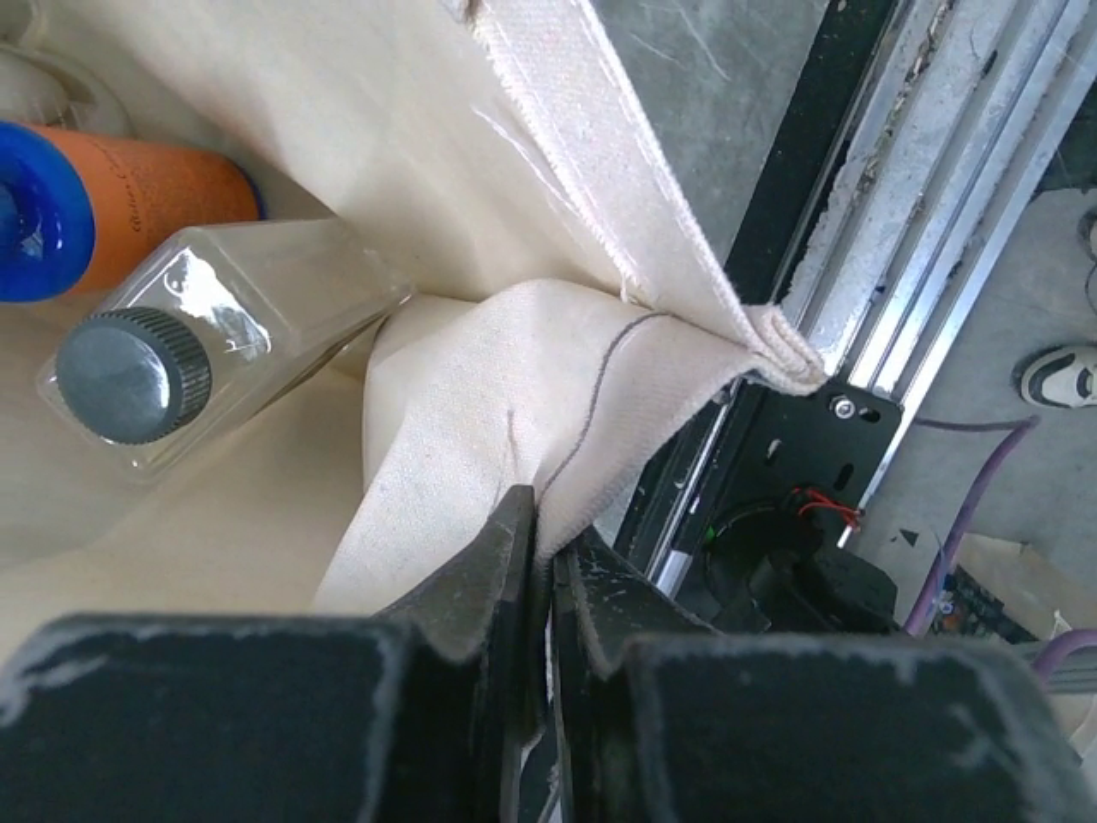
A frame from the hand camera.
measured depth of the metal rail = 320 mm
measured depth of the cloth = 170 mm
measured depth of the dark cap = 169 mm
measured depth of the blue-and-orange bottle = 225 mm
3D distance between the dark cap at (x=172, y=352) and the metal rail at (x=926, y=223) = 325 mm
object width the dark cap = 36 mm
